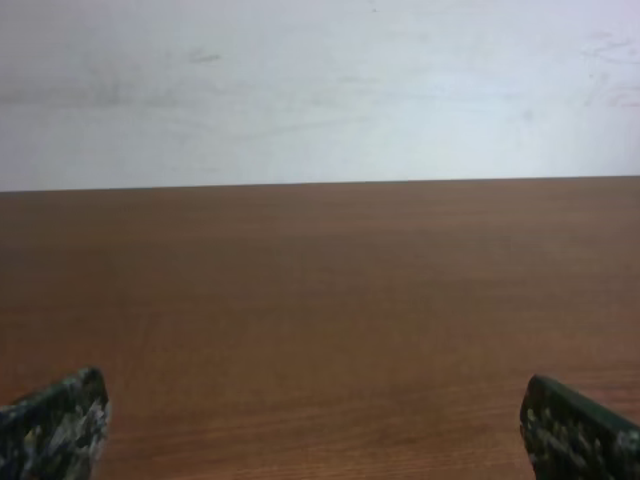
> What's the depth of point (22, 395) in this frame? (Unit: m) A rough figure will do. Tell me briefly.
The range from the camera to point (22, 395) is 0.30 m.
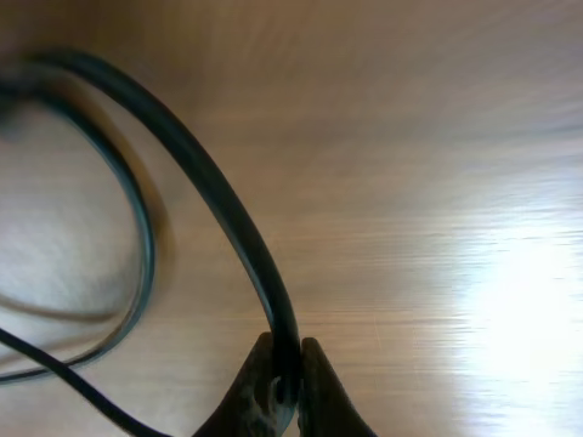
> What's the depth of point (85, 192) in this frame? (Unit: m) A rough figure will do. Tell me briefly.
The range from the camera to point (85, 192) is 0.17 m.
